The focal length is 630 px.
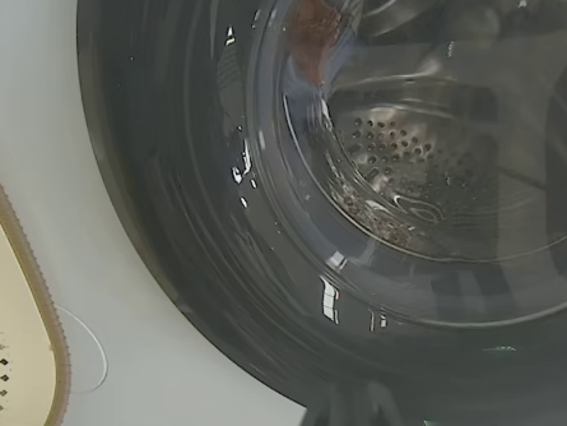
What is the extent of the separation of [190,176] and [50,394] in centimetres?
22.1

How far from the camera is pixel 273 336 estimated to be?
417 mm

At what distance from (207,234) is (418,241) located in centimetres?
15.0

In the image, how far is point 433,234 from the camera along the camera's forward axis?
434 mm

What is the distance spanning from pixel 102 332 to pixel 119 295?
47 mm

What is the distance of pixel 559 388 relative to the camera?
0.390 m

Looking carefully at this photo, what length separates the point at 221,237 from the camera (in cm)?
40.0

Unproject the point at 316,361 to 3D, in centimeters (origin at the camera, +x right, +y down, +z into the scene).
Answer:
(2.3, 10.3, 42.2)

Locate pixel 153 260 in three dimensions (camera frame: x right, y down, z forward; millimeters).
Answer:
(-84, 33, 422)

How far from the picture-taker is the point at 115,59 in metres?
0.371

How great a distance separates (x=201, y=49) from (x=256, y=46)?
39 millimetres

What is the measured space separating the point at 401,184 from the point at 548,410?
0.186 meters

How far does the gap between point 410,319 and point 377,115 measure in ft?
0.473

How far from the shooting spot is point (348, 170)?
0.433 m

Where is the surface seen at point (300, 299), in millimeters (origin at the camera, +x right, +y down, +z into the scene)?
(11, 59, 417)

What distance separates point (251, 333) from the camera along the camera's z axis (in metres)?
0.418

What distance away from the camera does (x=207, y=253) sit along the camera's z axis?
0.402m

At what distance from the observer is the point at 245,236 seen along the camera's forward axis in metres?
0.404
